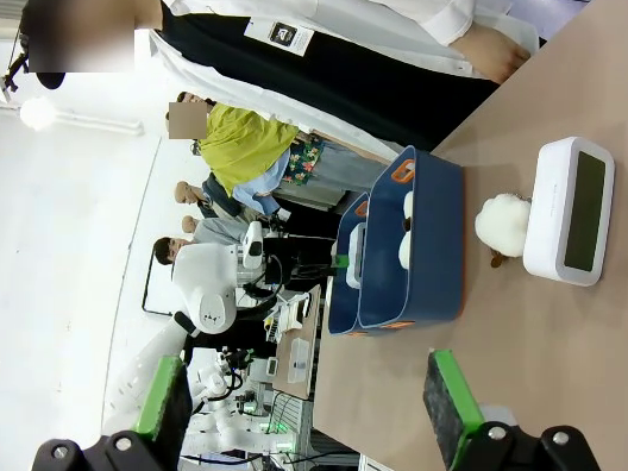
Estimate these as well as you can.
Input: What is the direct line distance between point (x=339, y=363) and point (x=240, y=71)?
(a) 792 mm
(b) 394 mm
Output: a
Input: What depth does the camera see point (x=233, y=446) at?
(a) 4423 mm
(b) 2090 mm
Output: b
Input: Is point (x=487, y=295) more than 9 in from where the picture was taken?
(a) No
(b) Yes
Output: b
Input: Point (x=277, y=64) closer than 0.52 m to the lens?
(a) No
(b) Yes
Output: a
